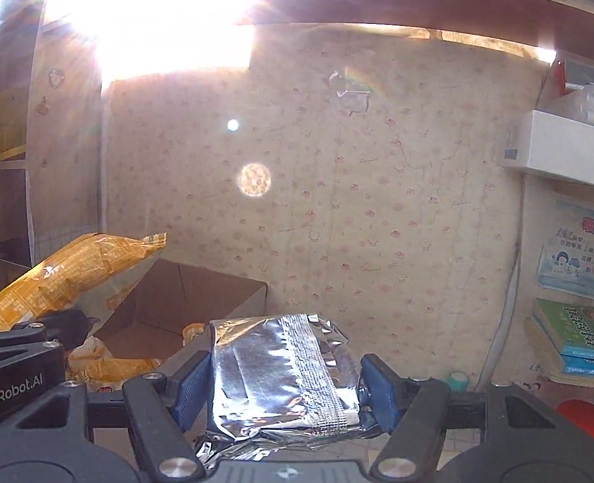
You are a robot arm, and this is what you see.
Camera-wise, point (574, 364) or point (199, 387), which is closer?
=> point (199, 387)
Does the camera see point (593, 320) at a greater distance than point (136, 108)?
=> no
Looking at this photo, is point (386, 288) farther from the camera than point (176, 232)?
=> no
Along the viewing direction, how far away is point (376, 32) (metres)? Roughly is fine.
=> 0.35 m
